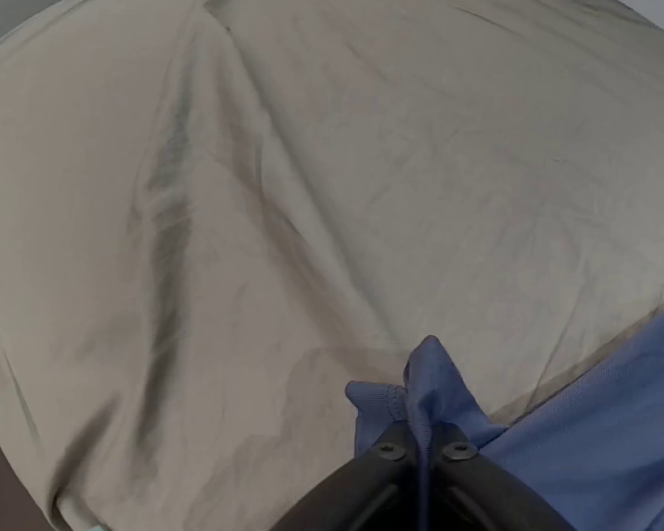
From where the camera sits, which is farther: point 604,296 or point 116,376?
point 604,296

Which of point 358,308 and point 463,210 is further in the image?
point 463,210

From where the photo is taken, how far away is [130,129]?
243mm

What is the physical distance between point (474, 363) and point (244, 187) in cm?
15.9

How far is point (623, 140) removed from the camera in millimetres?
264

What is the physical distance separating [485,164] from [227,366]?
20.4cm

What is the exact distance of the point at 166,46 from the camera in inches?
12.16

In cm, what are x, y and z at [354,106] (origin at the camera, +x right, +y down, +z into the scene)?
(1.2, -11.9, 25.9)

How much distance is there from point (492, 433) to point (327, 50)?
330 mm

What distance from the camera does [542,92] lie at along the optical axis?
11.52 inches

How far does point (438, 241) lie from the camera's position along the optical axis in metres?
0.197

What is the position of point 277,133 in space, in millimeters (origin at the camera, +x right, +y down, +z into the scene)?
(-39, -86, 235)

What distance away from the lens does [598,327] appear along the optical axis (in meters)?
0.168

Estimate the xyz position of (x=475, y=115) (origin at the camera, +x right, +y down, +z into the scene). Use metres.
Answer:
(0.110, -0.123, 0.261)

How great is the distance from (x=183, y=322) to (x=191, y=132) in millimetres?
132

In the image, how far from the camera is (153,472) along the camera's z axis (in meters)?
0.137

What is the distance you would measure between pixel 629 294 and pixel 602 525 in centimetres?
14.6

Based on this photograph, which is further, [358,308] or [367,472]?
[358,308]

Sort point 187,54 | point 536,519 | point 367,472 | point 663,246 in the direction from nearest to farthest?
point 536,519 < point 367,472 < point 663,246 < point 187,54

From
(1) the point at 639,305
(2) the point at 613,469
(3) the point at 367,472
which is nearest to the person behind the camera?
(3) the point at 367,472

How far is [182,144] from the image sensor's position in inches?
8.90

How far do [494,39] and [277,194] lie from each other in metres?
0.343

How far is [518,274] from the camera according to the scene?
0.613 ft
